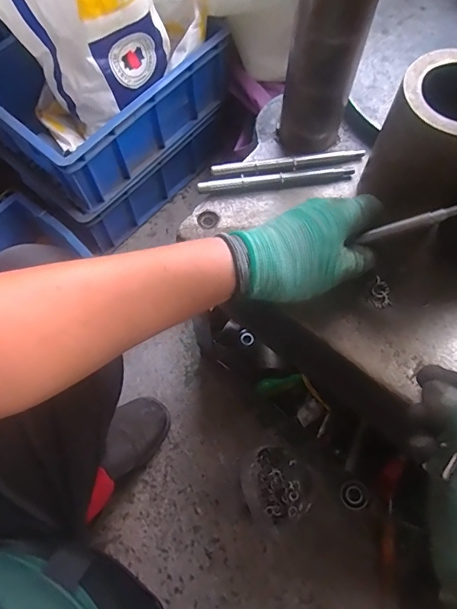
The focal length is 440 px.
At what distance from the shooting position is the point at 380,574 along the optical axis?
69.4cm

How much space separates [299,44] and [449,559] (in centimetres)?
39.4

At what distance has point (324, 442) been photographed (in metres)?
0.763

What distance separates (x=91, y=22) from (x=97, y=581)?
703mm

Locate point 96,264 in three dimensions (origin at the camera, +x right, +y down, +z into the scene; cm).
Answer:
(-9.9, -3.0, 32.7)

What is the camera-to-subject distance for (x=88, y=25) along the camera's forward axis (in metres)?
0.640

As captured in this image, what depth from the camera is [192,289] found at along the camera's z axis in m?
0.330

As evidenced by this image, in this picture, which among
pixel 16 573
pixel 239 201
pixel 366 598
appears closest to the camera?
pixel 16 573

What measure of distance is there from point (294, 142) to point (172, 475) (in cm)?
58.7

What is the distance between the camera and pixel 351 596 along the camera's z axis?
2.297 ft

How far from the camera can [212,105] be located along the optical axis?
2.835ft

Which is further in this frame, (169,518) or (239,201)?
(169,518)

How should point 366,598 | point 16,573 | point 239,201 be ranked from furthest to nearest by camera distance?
point 366,598 > point 239,201 > point 16,573

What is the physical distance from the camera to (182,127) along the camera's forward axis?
84.4 centimetres

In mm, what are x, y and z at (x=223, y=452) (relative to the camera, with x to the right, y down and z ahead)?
(-9, 266, 787)

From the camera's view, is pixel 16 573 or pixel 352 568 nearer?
pixel 16 573

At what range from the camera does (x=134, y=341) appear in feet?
1.161

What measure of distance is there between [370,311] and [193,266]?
7.29 inches

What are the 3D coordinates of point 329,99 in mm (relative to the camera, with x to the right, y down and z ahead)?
(97, -197, 421)

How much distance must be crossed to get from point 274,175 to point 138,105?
0.378m

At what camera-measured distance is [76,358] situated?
0.324 m

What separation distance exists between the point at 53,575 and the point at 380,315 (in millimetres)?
352
